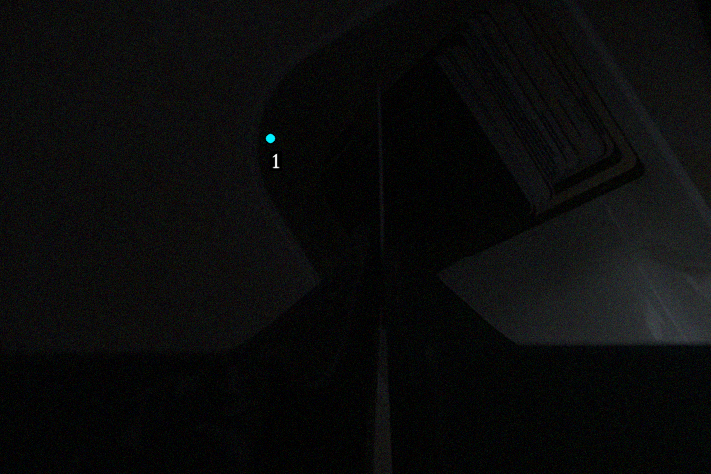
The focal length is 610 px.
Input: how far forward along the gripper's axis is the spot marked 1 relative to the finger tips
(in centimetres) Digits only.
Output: 3.9
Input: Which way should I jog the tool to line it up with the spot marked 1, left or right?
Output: left
